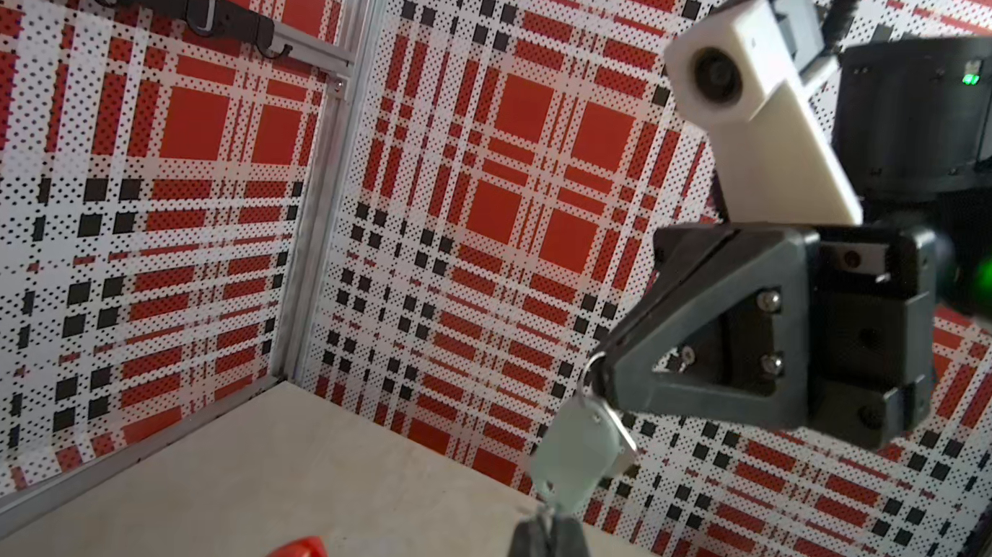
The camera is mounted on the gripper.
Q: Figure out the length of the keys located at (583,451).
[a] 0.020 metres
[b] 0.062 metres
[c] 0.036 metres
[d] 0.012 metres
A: c
